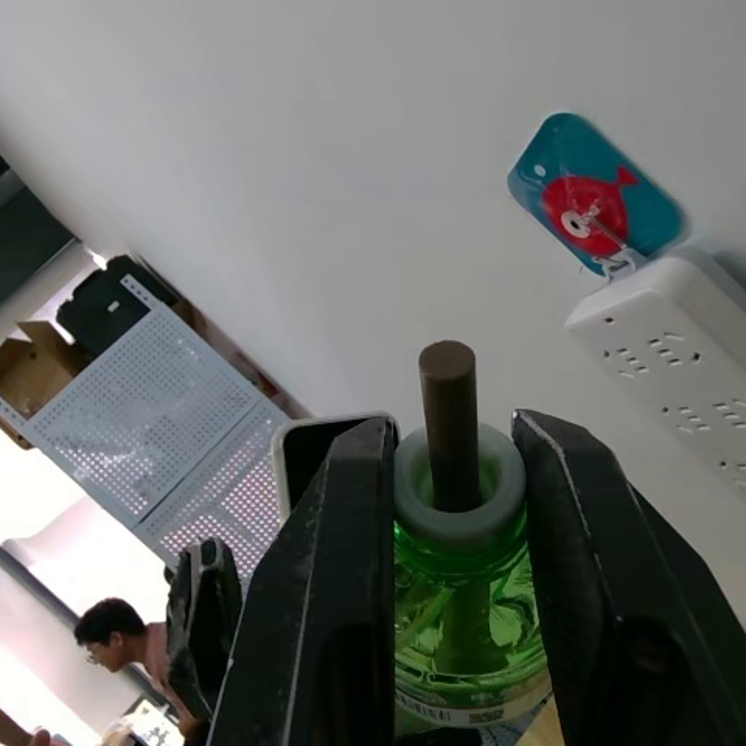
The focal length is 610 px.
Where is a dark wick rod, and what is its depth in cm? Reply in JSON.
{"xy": [446, 400], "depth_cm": 7.9}
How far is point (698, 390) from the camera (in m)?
0.265
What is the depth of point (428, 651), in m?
0.093
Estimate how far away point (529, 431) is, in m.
0.092
